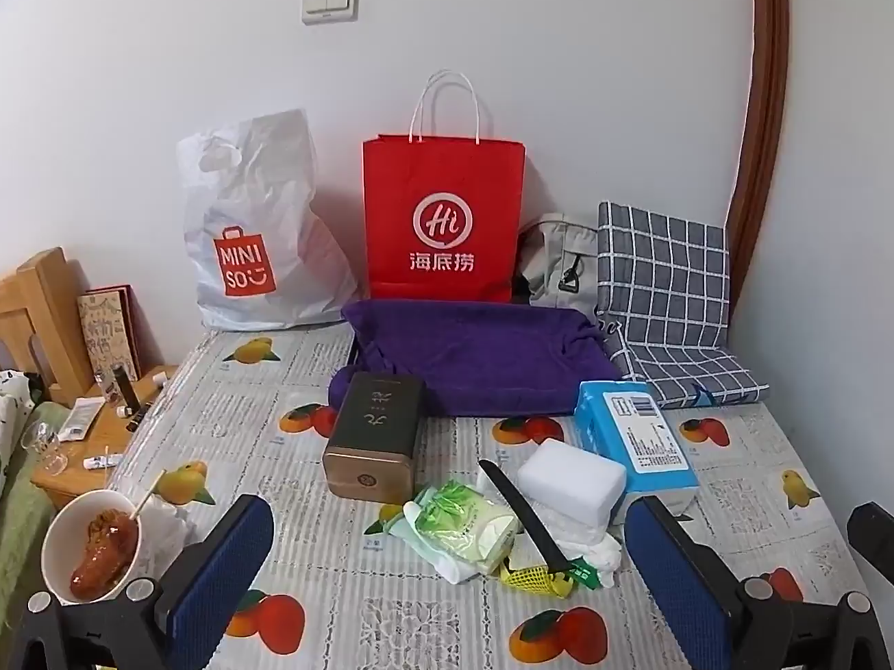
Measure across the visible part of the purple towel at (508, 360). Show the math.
True span ≈ 34.1 cm
Opposite edges: (357, 355), (613, 365)
Span in the image = √((613 - 357)² + (365 - 355)²) = 256 px
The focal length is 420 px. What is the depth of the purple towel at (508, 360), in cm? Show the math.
Depth = focal length · true span / span in the image = 420 · 34.1 / 256 = 55.9 cm
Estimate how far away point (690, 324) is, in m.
0.61
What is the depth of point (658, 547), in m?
0.09
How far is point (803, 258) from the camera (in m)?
0.54
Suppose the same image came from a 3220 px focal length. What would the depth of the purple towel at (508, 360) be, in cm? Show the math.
Depth = focal length · true span / span in the image = 3220 · 34.1 / 256 = 428.9 cm
